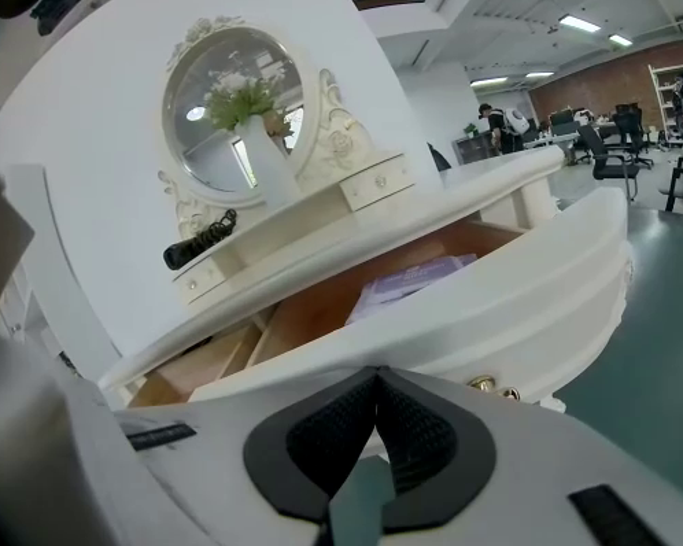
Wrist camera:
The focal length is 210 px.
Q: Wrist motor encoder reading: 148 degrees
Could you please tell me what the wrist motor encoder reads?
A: The wrist motor encoder reads 148 degrees.
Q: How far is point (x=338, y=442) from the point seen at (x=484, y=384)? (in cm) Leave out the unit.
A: 9.4
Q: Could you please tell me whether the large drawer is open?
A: Yes, it is open.
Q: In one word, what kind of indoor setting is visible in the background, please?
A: Office
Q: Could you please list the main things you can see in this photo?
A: Dressing table, mirror, vase, flowers, purple package, office chairs, person
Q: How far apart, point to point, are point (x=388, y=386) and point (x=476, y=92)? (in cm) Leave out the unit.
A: 529.5
